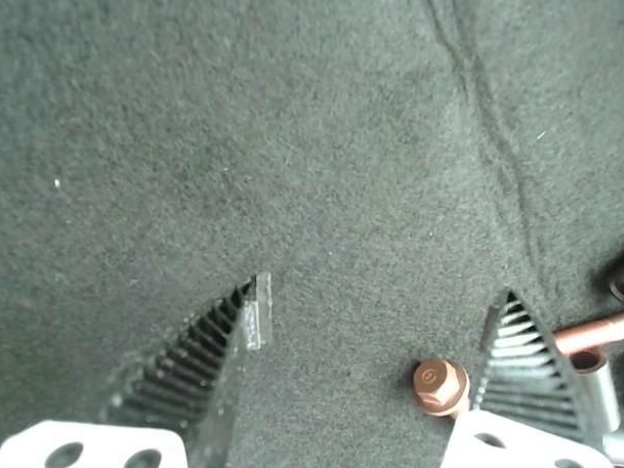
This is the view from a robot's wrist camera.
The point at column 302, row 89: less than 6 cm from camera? no
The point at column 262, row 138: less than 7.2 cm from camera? no
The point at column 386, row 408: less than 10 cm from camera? no
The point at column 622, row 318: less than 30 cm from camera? yes
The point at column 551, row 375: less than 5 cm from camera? no
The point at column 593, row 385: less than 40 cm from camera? yes
